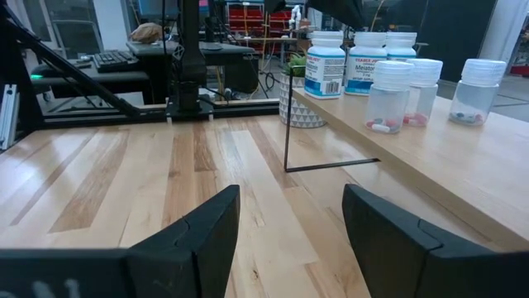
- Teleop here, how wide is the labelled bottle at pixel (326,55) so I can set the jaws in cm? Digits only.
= 4.8
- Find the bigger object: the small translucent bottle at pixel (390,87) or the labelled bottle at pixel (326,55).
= labelled bottle
